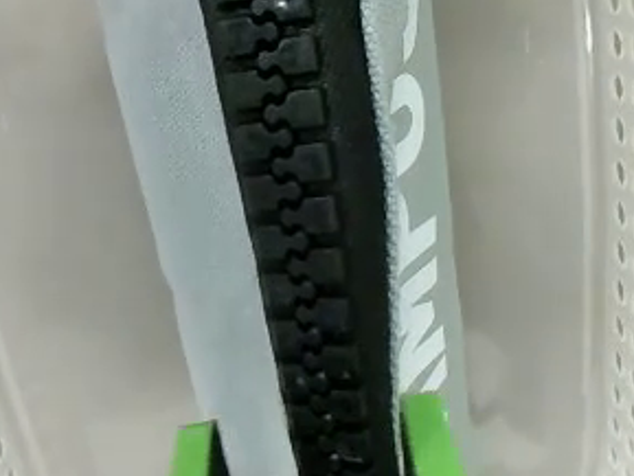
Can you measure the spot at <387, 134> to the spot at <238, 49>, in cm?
That's roughly 2.6cm.
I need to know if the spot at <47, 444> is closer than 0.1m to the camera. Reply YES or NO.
NO.
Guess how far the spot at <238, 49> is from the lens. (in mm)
Looks like 109mm.
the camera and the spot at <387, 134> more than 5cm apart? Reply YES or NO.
YES.
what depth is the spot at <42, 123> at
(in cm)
20.7cm from the camera.
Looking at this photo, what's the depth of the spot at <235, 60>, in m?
I'd say 0.111m.
